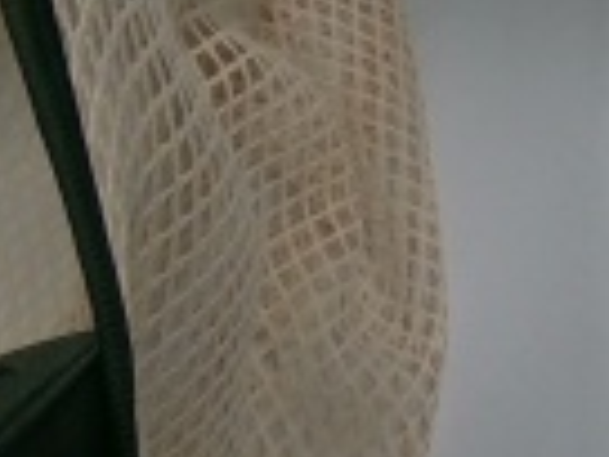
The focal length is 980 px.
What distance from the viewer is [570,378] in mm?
213

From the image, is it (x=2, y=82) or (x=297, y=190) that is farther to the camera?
(x=2, y=82)

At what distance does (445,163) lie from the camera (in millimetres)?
244

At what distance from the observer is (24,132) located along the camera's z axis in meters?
0.261

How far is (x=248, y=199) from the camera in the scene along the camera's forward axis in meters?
0.226

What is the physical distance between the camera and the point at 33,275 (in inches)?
9.70

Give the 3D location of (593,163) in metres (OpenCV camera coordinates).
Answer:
(0.072, -0.017, 0.236)

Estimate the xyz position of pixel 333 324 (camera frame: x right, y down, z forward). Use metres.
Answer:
(0.008, 0.023, 0.230)

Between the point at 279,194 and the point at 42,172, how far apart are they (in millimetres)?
59

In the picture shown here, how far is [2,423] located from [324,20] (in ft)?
0.628

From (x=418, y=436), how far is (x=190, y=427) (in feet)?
0.162

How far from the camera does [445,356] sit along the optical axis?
0.222m

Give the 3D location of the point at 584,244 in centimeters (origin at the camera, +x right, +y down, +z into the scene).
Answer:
(6.7, 0.3, 22.7)

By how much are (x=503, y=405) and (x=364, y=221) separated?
5.7 cm

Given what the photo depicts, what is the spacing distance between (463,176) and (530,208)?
0.019 m

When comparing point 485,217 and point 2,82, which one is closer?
point 485,217

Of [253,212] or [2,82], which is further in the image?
[2,82]

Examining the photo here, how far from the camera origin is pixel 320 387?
8.83 inches

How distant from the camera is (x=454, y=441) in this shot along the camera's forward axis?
0.213 m

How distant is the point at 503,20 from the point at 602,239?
0.069 meters

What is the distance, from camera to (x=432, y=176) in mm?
242
